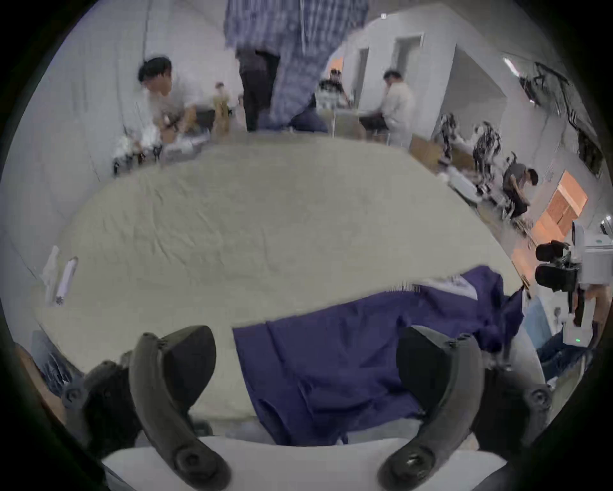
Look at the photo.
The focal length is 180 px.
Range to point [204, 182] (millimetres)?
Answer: 491 mm or so.
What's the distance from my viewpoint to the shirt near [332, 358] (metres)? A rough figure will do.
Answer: 0.22 m, roughly.
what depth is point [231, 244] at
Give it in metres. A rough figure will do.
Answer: I'd say 0.35 m.
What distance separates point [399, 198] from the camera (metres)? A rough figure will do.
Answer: Depth: 0.54 m.
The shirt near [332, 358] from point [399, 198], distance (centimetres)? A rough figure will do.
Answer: Straight line: 53 cm.
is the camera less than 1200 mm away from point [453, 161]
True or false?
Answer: False
